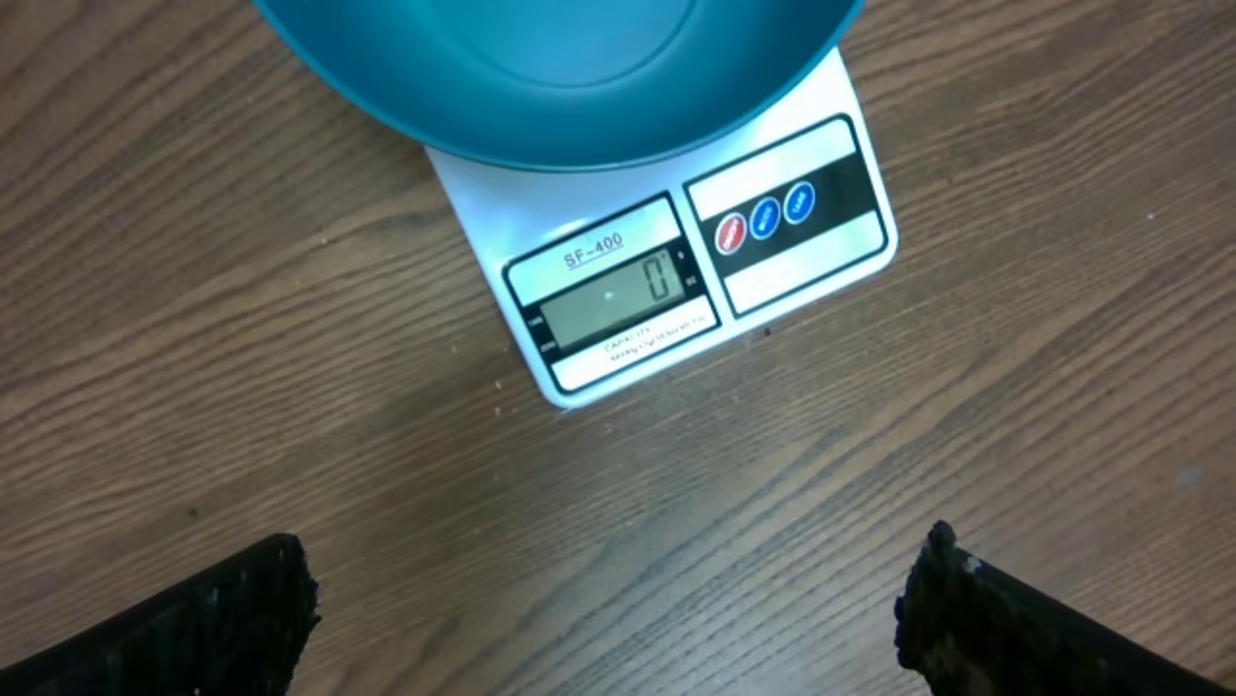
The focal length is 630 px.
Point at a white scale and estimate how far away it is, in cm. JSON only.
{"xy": [649, 258], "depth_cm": 23.3}
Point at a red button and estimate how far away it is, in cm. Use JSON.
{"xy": [730, 231], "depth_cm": 23.5}
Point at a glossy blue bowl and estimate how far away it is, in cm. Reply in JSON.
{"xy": [561, 86], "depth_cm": 20.6}
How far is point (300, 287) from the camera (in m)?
0.243
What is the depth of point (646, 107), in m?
0.198
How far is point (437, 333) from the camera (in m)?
0.249
